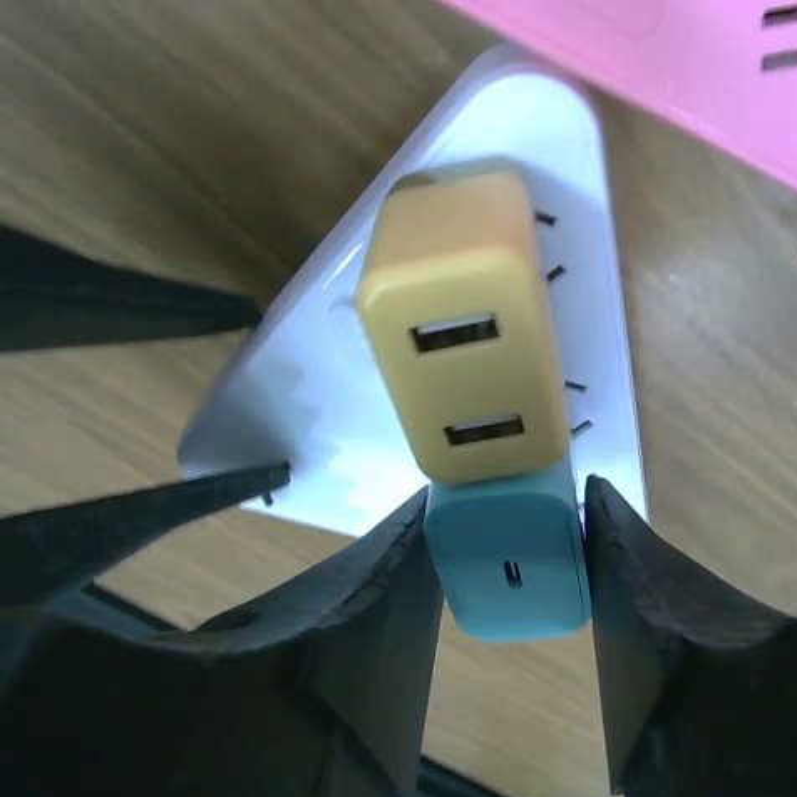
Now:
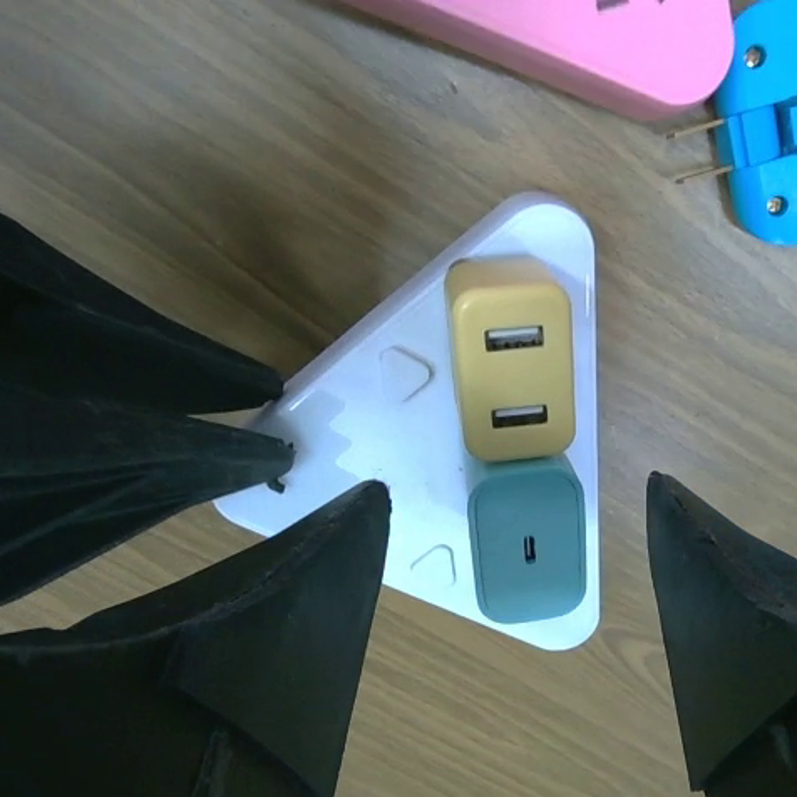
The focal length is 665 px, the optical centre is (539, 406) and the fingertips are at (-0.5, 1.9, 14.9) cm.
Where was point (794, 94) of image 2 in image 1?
out of view
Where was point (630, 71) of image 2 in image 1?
[783, 157]
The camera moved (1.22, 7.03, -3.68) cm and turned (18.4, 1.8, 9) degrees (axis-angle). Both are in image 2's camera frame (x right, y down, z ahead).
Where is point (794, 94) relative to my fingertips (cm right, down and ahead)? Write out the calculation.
Match in image 1: out of view, so can't triangulate
Depth ~ 17.6 cm
Right of the camera ~ 6.8 cm
Down from the camera ~ -8.4 cm
Offset = (right, down, depth) - fingertips = (6.8, -8.4, 17.6) - (-0.5, 1.9, 14.9) = (7.3, -10.3, 2.7) cm
Between the fingers? no
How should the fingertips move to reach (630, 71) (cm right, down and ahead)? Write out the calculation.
Match in image 1: (783, 157)
Lens distortion: small
Corrected for the turn = (783, 157) rotated by (-18.4, -1.8, -9) degrees = (721, 352)
Parallax in y = 352 - 71 = 281 px
Pixels from centre = 352 - 406 = -54 px
Depth = (focal length * move down - pixels from centre * move ahead) / parallax = (665 * 7.03 - (-54) * (-3.68)) / 281 = (4674.95 - 198.72) / 281 = 4476.23 / 281 = 15.9 cm
Right of the camera = (x - centre x) * depth / focal length = (630 - 539) * 15.9 / 665 = 2.2 cm
Down from the camera = (y - centre y) * depth / focal length = (71 - 406) * 15.9 / 665 = -8.0 cm
Offset = (right, down, depth) - fingertips = (2.2, -8.0, 15.9) - (-0.5, 1.9, 14.9) = (2.7, -9.9, 1.0) cm
Between the fingers? no
